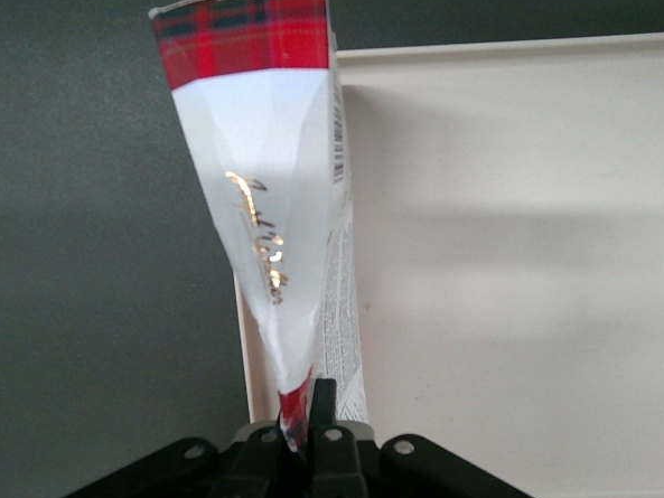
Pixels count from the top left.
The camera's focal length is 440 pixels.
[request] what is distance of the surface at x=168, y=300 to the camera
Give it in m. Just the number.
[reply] 0.243
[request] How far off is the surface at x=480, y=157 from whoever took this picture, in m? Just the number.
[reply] 0.223
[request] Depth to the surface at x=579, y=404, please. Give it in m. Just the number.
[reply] 0.247
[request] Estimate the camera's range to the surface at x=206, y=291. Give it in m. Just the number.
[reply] 0.241
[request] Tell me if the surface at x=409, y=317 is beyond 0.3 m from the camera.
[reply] no
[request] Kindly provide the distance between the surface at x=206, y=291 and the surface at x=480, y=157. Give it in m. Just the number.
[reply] 0.163
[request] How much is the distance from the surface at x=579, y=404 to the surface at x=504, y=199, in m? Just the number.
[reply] 0.130
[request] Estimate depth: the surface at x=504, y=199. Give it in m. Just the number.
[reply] 0.227
